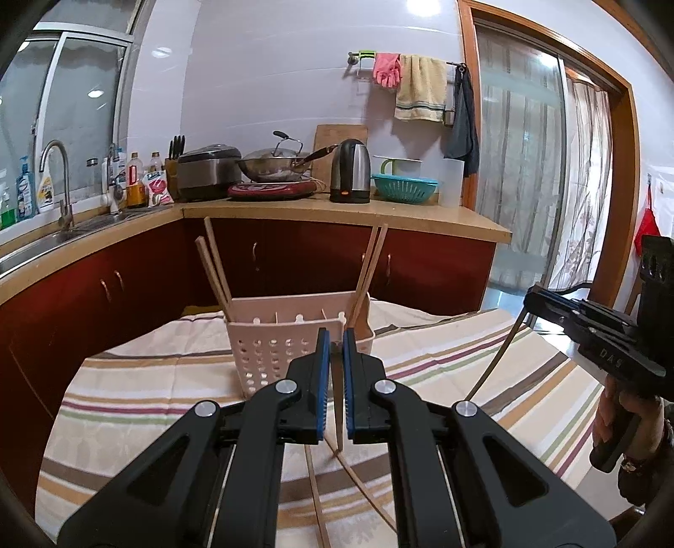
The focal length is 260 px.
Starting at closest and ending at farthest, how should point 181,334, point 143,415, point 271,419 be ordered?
point 271,419
point 143,415
point 181,334

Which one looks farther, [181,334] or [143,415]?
[181,334]

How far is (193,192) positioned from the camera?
0.94m

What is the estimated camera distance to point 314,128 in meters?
1.18

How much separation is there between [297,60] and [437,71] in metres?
0.73

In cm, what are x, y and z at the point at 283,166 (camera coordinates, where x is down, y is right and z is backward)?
(-41.2, -20.8, -93.1)

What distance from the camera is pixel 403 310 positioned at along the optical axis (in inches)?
25.44

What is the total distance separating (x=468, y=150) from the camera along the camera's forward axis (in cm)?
97.1

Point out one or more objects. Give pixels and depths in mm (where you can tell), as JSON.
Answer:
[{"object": "striped tablecloth", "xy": [139, 405], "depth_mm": 272}, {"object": "chopstick", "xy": [338, 426]}, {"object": "pink perforated holder", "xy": [270, 358], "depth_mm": 295}]

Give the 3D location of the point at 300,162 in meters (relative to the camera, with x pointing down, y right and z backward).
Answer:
(-0.416, -0.136, -0.912)

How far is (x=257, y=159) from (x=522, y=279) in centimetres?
180.2

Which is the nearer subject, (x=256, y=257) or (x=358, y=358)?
(x=358, y=358)

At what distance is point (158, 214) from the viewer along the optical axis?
28.22 inches

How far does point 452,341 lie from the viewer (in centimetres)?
48.3

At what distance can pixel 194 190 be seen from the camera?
935mm

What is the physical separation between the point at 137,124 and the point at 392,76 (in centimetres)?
136.1

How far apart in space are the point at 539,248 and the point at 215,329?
6.302 feet

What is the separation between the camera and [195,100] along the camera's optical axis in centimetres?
120.6
